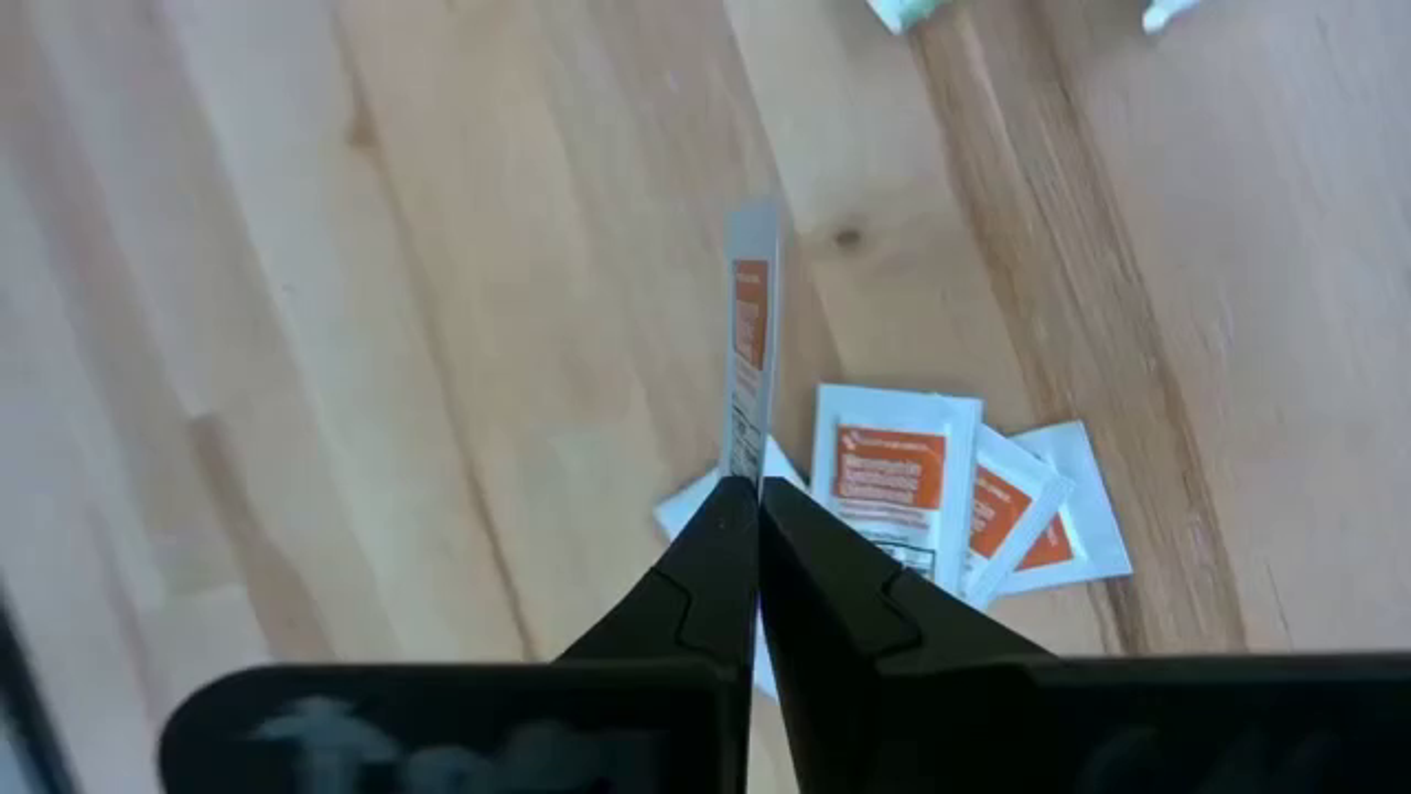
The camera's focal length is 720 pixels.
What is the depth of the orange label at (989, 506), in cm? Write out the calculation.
Actual span ≈ 1.2 cm
Opposite edges: (973, 531), (1006, 482)
Span in pixels = √((1006 - 973)² + (531 - 482)²) = 59 px
Distance = focal length · actual span / span in pixels = 720 · 1.2 / 59 = 14.6 cm
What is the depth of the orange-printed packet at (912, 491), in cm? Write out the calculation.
Actual span ≈ 3.2 cm
Opposite edges: (812, 481), (970, 497)
Span in pixels = √((970 - 812)² + (497 - 481)²) = 159 px
Distance = focal length · actual span / span in pixels = 720 · 3.2 / 159 = 14.5 cm
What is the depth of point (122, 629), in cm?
21.9
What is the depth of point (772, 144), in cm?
14.8
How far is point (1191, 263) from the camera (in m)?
0.13
